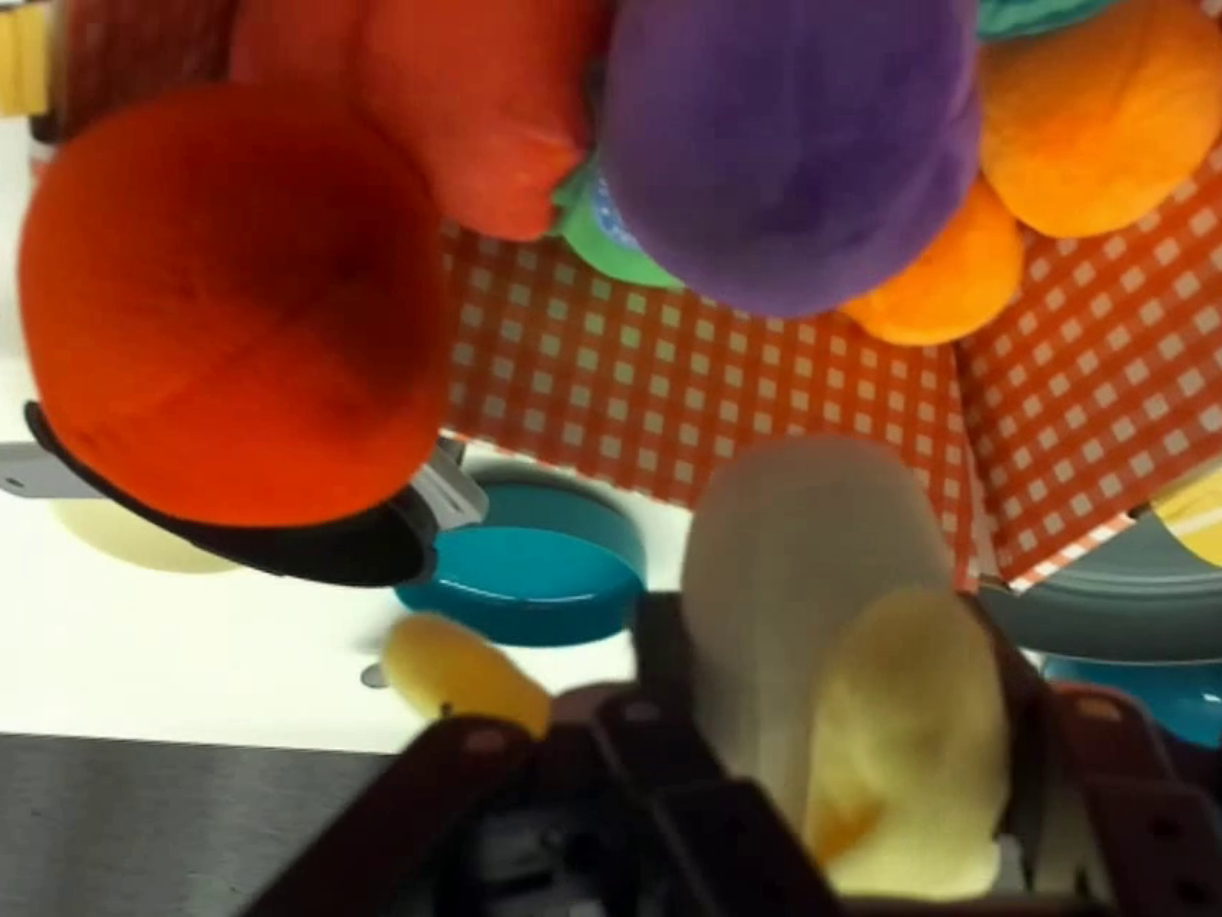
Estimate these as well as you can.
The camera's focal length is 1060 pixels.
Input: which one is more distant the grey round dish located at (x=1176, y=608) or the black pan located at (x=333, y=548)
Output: The grey round dish.
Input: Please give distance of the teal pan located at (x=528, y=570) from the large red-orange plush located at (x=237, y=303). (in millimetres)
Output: About 344 millimetres.
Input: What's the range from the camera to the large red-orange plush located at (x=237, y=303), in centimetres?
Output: About 17.8 centimetres.
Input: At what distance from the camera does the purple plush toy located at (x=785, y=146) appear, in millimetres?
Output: About 176 millimetres.
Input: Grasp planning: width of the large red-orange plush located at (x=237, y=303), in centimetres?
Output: About 7.5 centimetres.
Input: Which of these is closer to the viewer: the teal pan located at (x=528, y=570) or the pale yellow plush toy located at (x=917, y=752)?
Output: The pale yellow plush toy.
